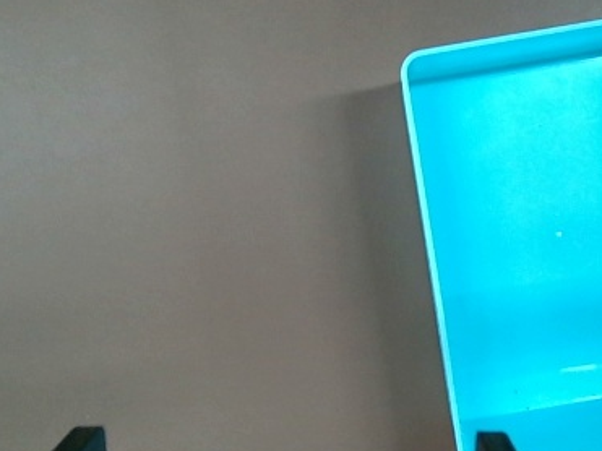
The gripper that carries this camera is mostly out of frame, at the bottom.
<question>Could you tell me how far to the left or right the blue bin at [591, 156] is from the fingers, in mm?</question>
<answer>Right by 226 millimetres.</answer>
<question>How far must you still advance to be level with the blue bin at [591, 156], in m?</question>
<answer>Approx. 0.369 metres.</answer>
